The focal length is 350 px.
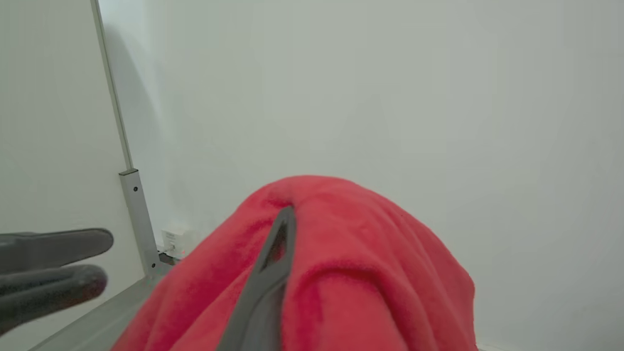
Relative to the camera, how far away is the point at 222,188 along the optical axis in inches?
31.84

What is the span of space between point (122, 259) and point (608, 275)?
0.933 metres

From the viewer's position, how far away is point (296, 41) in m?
0.698

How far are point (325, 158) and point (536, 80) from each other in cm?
39.6

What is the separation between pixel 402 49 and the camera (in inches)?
23.52

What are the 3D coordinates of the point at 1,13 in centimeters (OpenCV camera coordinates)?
(-45.2, -23.8, 49.2)

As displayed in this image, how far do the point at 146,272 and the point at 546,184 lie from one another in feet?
2.824

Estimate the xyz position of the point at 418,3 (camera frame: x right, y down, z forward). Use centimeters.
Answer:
(16.9, -27.5, 56.5)

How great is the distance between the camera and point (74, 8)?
0.567 meters

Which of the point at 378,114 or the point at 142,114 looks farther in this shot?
the point at 142,114

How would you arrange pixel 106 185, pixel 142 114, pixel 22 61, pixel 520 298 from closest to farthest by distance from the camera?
pixel 22 61 < pixel 520 298 < pixel 106 185 < pixel 142 114

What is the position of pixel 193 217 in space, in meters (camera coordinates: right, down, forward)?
(-0.297, 0.106, 0.858)

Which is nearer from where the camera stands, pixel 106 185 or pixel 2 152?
pixel 2 152

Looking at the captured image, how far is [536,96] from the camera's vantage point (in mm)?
516

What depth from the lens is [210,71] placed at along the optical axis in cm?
78.0

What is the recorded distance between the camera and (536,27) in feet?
1.618

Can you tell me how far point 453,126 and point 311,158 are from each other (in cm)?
29.9

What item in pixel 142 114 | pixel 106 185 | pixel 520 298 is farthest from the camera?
pixel 142 114

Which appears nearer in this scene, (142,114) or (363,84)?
(363,84)

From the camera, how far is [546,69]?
1.641 feet

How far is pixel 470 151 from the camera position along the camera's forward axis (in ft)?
1.932

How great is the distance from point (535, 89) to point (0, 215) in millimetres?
867

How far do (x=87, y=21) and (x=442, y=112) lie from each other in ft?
2.037
